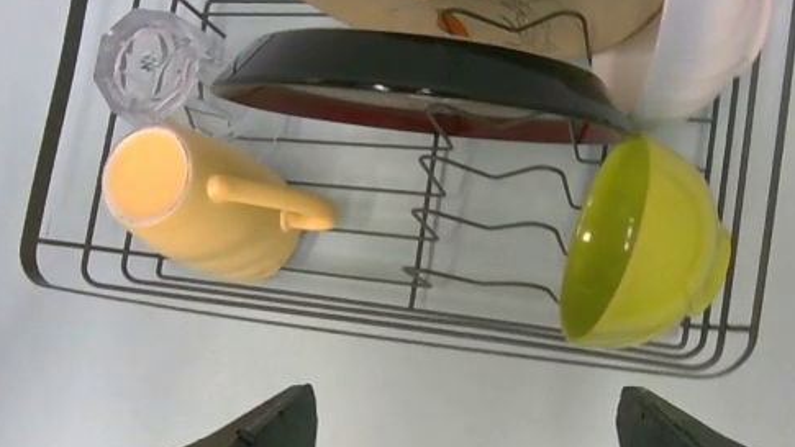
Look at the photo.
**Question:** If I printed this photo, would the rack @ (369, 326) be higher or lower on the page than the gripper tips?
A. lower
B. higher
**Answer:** B

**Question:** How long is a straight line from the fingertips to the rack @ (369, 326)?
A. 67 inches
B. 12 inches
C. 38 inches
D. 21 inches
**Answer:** B

